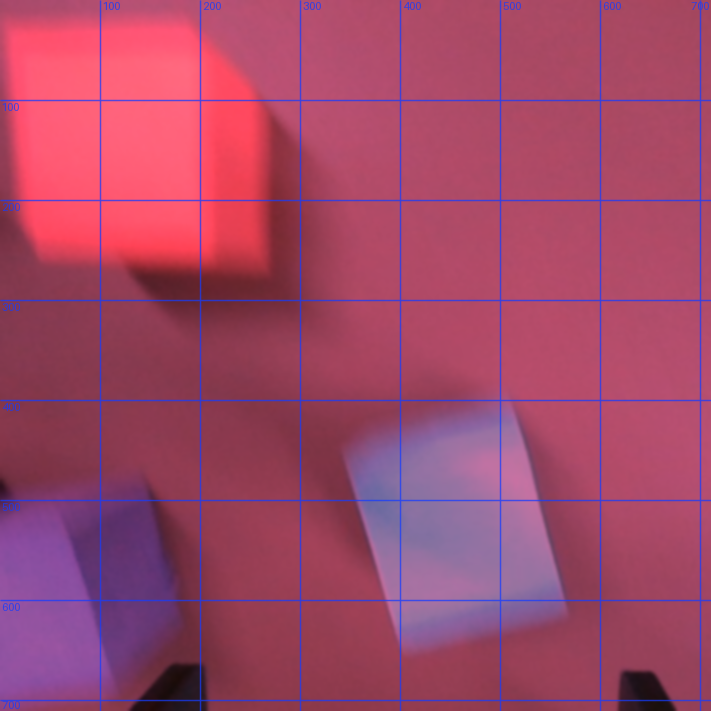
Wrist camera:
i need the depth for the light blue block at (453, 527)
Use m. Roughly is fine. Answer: Around 0.23 m.
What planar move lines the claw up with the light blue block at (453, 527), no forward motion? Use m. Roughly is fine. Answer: About 0.01 m to the right and 0.03 m up.
